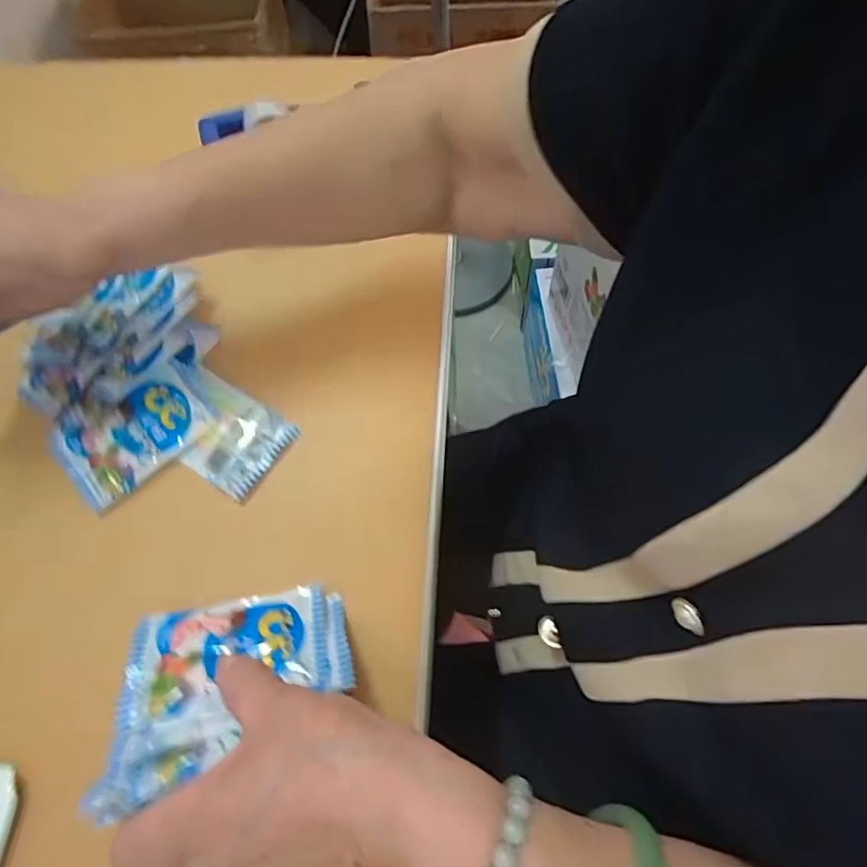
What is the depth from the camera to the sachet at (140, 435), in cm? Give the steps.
Opposite edges: (67, 475), (196, 397)
Physical span across the line of sight ≈ 10.6 cm
Apparent span = √((196 − 67)² + (475 − 397)²) = 151 px
Focal length ≈ 550 px
Depth = focal length × physical span / apparent span = 550 × 10.6 / 151 = 38.6 cm
